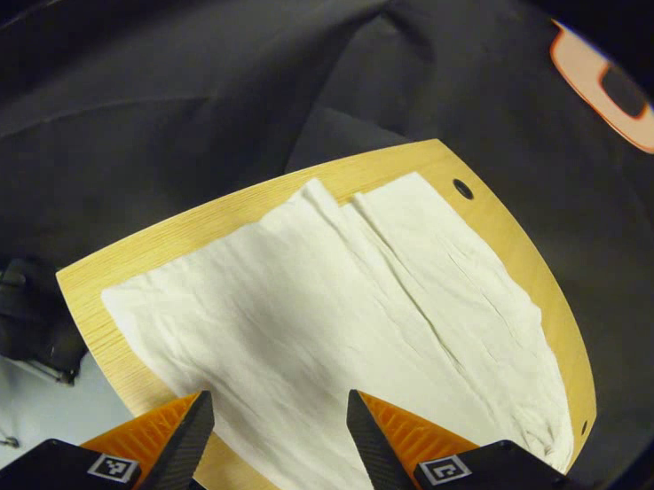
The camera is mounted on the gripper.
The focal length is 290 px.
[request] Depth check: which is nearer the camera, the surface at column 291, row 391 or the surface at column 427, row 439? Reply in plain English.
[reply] The surface at column 427, row 439 is nearer.
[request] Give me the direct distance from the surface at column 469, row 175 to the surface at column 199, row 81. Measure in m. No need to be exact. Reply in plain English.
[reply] Estimated: 0.57 m.
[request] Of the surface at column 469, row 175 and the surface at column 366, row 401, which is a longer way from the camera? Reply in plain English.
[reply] The surface at column 469, row 175 is the farther one.
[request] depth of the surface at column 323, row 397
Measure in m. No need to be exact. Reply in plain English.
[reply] It's 0.20 m away.
